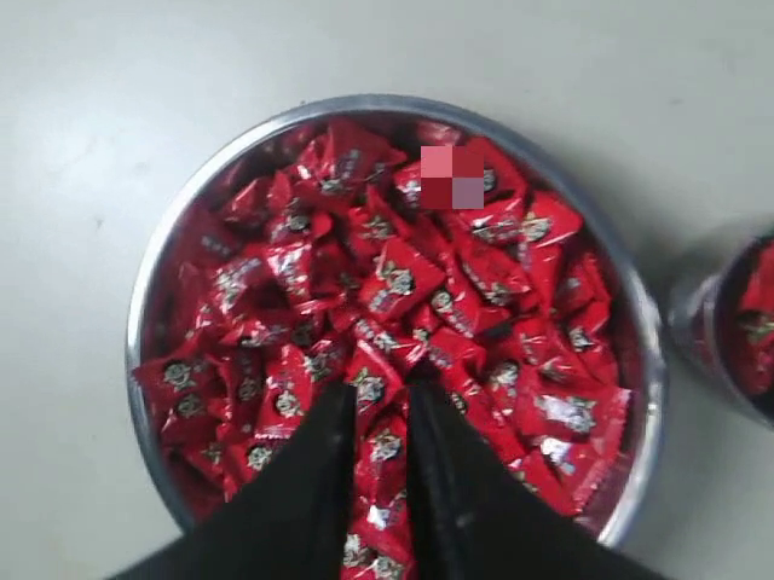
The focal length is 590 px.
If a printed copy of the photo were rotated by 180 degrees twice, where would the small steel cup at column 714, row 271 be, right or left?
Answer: right
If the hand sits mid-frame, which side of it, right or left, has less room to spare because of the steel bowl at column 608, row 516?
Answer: right
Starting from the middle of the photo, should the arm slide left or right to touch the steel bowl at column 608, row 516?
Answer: right
